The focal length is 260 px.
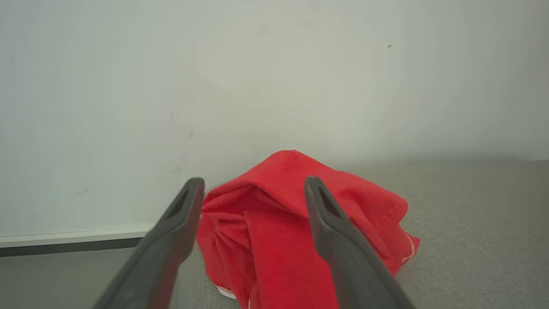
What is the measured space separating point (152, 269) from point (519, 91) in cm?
78.8

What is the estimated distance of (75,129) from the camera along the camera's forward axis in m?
0.453

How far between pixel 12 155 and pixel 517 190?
949mm

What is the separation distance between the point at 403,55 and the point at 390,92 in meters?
0.071

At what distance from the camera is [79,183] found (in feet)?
1.708

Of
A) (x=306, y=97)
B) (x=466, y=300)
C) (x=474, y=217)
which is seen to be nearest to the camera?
(x=466, y=300)

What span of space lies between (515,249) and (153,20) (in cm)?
60.3

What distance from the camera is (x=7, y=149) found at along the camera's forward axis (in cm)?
44.6

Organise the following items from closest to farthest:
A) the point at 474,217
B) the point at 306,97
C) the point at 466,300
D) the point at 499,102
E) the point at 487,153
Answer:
the point at 466,300 → the point at 474,217 → the point at 306,97 → the point at 499,102 → the point at 487,153

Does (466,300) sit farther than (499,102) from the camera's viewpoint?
No

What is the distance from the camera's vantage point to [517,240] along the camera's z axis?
331mm

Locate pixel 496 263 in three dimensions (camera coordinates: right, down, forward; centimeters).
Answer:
(27.4, 13.4, 29.6)

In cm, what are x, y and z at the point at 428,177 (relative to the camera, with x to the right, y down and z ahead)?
(27.1, 4.1, 44.4)

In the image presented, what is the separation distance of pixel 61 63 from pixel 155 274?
484 mm

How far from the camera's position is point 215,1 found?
1.264ft

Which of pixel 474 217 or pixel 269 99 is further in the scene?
pixel 269 99

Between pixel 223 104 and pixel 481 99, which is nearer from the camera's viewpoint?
pixel 223 104

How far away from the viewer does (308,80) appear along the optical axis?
48.1cm

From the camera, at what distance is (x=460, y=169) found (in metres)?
0.478

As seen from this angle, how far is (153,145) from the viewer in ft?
1.646

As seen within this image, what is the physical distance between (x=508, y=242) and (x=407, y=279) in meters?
0.180

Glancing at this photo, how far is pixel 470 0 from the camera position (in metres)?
0.441

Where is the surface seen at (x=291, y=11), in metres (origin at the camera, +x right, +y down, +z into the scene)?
(0.025, -0.223, 0.411)
